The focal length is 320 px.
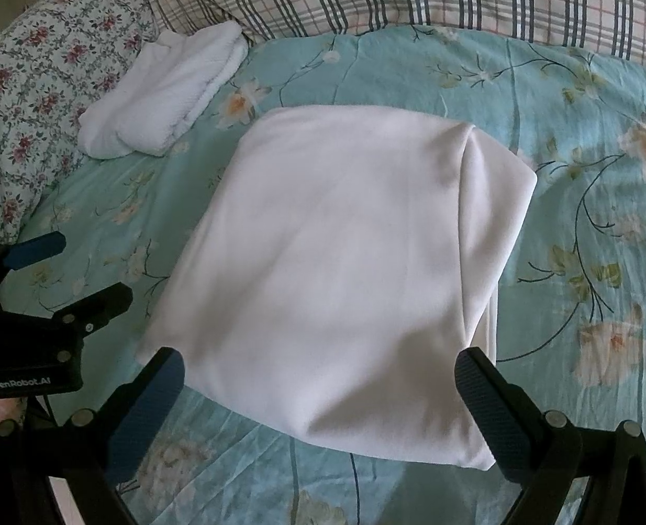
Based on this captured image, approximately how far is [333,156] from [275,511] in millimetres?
262

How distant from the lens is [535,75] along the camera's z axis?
285mm

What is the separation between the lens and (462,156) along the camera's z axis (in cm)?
22.7

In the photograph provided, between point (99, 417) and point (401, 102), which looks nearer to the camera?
point (99, 417)

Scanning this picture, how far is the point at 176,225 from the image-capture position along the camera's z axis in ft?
1.134

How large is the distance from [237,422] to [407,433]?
0.120m

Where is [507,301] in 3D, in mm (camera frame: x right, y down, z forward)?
(133, 28, 203)

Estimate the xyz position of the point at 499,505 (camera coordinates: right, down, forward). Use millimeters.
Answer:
(97, 133, 118)

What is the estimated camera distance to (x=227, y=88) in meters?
0.496

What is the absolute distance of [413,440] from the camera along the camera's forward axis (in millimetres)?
140

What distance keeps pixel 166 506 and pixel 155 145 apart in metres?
0.508

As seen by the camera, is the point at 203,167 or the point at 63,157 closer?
the point at 203,167

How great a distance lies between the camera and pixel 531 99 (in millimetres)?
281

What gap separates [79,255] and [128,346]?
0.233m

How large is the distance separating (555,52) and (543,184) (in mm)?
221

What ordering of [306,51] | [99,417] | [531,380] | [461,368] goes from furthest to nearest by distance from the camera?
[306,51] → [531,380] → [461,368] → [99,417]

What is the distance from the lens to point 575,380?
5.62 inches

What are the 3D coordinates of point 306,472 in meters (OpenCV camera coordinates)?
(-0.010, 0.131, 0.170)

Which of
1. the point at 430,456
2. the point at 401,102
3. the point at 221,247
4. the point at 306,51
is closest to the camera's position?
the point at 430,456

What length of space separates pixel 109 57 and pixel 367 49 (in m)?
0.561

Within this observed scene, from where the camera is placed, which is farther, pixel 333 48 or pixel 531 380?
pixel 333 48

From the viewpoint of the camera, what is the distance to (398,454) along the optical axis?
0.141 metres

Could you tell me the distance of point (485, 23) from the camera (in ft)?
1.038
